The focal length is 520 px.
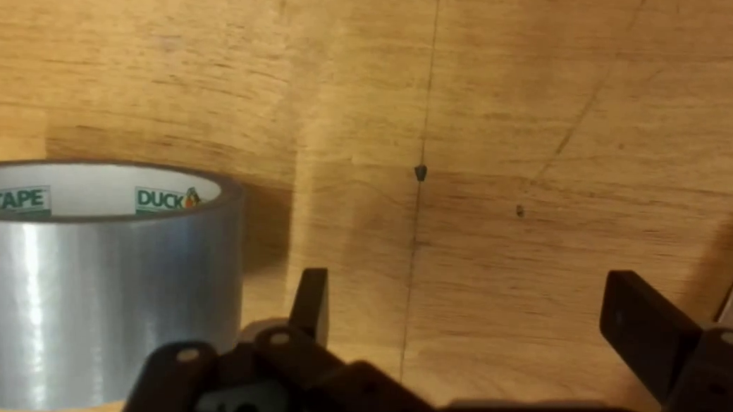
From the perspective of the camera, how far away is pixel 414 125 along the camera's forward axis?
0.649 feet

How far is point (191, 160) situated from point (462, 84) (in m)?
0.108

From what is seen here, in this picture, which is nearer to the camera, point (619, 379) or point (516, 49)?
point (516, 49)

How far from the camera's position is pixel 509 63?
19.3cm

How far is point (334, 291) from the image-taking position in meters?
0.213

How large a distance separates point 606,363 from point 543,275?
1.99 inches

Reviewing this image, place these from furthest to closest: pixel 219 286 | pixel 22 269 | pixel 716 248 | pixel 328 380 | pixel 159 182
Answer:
pixel 716 248 > pixel 159 182 > pixel 219 286 > pixel 22 269 > pixel 328 380

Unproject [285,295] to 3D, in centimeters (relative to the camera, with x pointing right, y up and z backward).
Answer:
(-3.4, -3.7, -21.3)

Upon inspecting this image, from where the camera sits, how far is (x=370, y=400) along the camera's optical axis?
0.086m

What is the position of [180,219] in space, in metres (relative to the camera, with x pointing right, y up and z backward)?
(-0.048, -0.003, -0.133)

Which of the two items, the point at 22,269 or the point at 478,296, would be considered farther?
the point at 478,296

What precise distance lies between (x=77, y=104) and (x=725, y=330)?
0.715 feet

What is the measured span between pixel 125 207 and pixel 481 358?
0.154 m

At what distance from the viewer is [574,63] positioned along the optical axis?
0.632ft

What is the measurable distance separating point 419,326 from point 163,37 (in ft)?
0.493

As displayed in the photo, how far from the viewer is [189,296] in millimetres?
139

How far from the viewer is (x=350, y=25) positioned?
0.624 feet

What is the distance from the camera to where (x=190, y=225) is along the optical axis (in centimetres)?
13.5

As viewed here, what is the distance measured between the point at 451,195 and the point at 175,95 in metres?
0.112

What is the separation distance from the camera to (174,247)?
0.435ft

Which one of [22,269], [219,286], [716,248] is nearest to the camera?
[22,269]

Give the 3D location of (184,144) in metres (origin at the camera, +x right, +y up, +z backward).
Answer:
(-0.070, 0.024, -0.200)
